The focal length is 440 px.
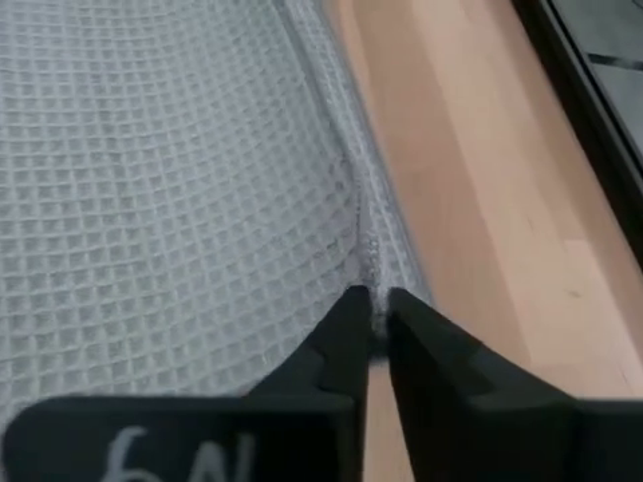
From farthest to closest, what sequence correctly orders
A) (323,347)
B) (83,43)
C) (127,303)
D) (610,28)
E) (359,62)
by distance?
(610,28)
(359,62)
(83,43)
(127,303)
(323,347)

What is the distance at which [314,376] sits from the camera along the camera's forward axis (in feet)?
0.21

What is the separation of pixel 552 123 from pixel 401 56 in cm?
11.3

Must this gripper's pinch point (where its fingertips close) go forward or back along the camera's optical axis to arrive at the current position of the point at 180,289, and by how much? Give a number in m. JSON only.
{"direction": "forward", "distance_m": 0.066}

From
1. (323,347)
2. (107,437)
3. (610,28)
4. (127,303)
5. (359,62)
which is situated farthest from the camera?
(610,28)

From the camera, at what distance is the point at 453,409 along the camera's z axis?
0.201 feet

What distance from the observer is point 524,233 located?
23.6cm

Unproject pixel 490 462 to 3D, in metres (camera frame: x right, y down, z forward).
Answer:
(0.020, 0.026, 0.051)

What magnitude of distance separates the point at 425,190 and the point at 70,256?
167mm

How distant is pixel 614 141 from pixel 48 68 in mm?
323

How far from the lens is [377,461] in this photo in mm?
160

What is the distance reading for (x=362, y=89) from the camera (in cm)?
25.0

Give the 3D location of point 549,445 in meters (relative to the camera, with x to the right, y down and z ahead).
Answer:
(0.021, 0.018, 0.039)

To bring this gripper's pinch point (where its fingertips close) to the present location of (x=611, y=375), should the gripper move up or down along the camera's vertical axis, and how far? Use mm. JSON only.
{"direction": "down", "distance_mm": 47}

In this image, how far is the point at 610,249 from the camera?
9.87 inches

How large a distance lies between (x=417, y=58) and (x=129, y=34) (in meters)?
0.17

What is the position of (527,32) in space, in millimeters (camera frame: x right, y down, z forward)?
(160, -162, 334)

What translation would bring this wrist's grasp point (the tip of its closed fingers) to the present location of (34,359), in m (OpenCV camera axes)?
(-0.110, 0.022, 0.039)

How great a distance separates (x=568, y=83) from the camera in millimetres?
305

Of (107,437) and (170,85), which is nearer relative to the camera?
(107,437)

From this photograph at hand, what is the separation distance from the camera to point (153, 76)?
0.22 meters

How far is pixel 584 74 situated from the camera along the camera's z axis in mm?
306

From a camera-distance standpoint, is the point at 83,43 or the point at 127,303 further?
the point at 83,43

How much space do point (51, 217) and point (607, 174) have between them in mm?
309

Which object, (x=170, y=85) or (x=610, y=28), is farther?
(x=610, y=28)

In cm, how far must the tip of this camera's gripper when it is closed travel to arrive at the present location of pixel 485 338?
11.2

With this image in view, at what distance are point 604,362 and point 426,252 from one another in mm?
105
